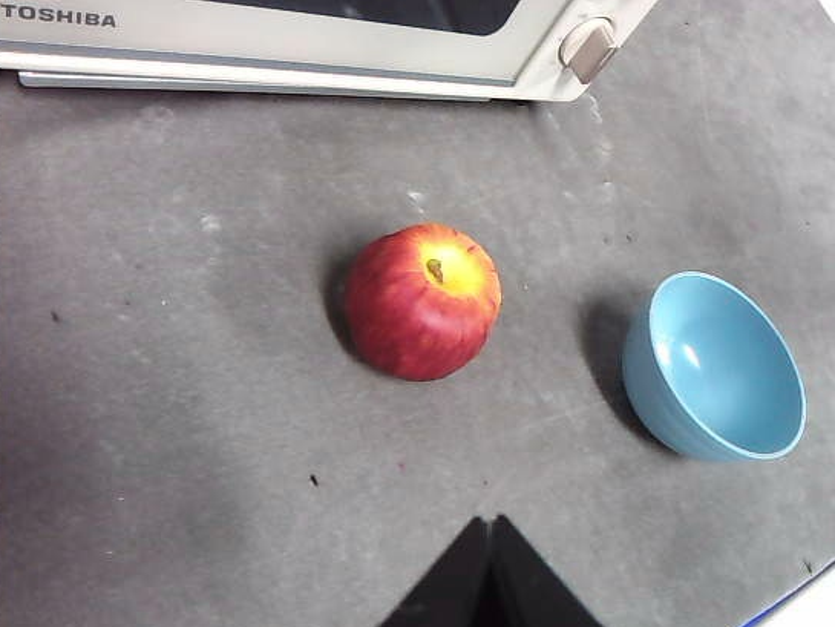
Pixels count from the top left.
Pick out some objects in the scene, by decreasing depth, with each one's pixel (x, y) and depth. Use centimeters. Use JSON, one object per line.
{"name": "blue bowl", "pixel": [705, 370], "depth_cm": 47.6}
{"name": "red apple", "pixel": [422, 301], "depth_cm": 31.0}

